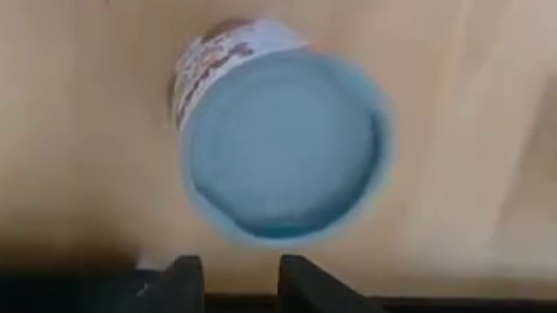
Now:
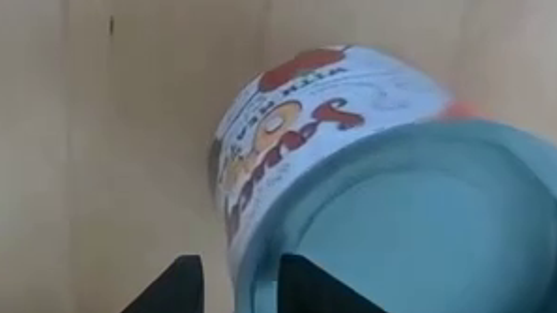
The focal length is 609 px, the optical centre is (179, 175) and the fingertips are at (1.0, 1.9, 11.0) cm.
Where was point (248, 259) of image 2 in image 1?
[186, 139]
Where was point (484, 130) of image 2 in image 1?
[319, 58]
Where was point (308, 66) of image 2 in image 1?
[231, 27]
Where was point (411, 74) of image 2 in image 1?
[286, 31]
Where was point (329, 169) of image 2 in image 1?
[233, 79]
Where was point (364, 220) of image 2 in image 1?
[261, 114]
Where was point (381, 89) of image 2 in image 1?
[269, 38]
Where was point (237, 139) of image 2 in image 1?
[186, 70]
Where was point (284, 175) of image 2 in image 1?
[207, 83]
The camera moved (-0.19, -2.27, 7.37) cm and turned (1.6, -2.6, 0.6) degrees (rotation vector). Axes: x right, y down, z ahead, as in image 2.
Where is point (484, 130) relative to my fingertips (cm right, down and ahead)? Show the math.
Same point in image 1: (319, 58)
Lens distortion: small
With the camera's turn undone = (319, 58) rotated by (-1.6, 2.6, -0.6) degrees = (346, 73)
Disparity in x = 346 − 484 = -138 px
Pixels from centre = 346 − 179 = 167 px
Depth = (focal length × move right − pixels from centre × move ahead) ÷ disparity = (609 × (-0.19) − 167 × 7.37) ÷ (-138) = (-115.71 − 1230.79) ÷ (-138) = -1346.5 ÷ (-138) = 9.8 cm
Right of the camera = (x − centre x) × depth ÷ focal length = (484 − 179) × 9.8 ÷ 609 = 4.9 cm
Down from the camera = (y − centre y) × depth ÷ focal length = (130 − 175) × 9.8 ÷ 609 = -0.7 cm
Offset = (right, down, depth) − fingertips = (4.9, -0.7, 9.8) − (1.0, 1.9, 11.0) = (3.9, -2.6, -1.2) cm
Between the fingers? no
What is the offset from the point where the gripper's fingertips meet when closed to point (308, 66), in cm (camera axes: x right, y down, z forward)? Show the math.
Same point in image 1: (231, 27)
Lens distortion: small
With the camera's turn undone = (231, 27) rotated by (-1.6, 2.6, -0.6) degrees = (257, 44)
Disparity in x = 257 − 308 = -51 px
Pixels from centre = 257 − 179 = 78 px
Depth = (focal length × move right − pixels from centre × move ahead) ÷ disparity = (609 × (-0.19) − 78 × 7.37) ÷ (-51) = (-115.71 − 574.86) ÷ (-51) = -690.57 ÷ (-51) = 13.5 cm
Right of the camera = (x − centre x) × depth ÷ focal length = (308 − 179) × 13.5 ÷ 609 = 2.9 cm
Down from the camera = (y − centre y) × depth ÷ focal length = (66 − 175) × 13.5 ÷ 609 = -2.4 cm
Offset = (right, down, depth) − fingertips = (2.9, -2.4, 13.5) − (1.0, 1.9, 11.0) = (1.9, -4.3, 2.5) cm
Between the fingers? no
